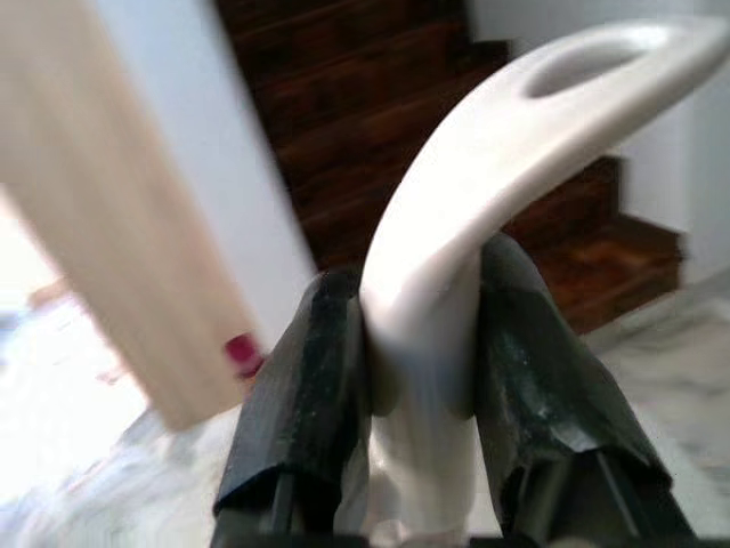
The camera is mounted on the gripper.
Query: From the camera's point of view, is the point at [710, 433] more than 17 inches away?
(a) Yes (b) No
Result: a
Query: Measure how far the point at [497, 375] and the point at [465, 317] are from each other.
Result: 0.4 inches
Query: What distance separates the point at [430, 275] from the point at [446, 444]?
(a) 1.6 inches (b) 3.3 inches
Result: a
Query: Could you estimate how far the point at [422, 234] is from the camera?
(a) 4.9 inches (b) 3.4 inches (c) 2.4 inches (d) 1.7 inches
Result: c
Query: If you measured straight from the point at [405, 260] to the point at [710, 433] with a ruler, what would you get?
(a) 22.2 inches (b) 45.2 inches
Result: b
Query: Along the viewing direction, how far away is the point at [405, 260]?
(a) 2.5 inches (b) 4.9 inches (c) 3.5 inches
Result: a
